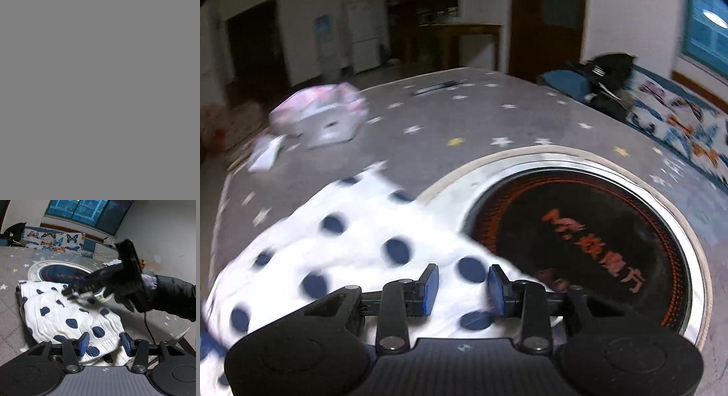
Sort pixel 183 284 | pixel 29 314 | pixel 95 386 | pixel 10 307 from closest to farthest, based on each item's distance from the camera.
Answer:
1. pixel 95 386
2. pixel 29 314
3. pixel 10 307
4. pixel 183 284

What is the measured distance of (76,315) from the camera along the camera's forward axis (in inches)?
7.44

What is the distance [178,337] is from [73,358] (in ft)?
1.447

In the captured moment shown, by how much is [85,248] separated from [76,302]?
84.28 inches

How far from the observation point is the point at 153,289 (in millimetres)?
240

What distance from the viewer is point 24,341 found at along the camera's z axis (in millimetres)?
150

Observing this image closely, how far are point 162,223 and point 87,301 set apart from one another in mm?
2718

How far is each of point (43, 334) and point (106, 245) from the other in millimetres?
2502

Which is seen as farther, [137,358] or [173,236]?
[173,236]

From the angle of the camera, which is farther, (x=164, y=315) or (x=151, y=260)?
(x=151, y=260)

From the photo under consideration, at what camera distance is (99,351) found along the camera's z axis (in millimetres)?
140

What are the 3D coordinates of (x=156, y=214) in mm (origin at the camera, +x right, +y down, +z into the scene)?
(1340, -2058, 1953)

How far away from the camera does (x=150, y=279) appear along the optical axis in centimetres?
24.2

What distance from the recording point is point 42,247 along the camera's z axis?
61.79 inches

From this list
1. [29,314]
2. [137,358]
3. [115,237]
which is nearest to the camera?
[137,358]

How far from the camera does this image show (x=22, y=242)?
120.5cm

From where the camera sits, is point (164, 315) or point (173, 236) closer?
point (164, 315)

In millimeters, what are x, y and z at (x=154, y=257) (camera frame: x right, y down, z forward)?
(1134, -849, 2076)

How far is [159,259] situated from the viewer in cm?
198.6

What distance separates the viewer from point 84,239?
1967 millimetres

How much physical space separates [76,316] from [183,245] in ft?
7.642

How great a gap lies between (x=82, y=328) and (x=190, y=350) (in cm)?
204.7

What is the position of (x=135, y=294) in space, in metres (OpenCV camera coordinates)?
(0.082, -0.008, 0.243)
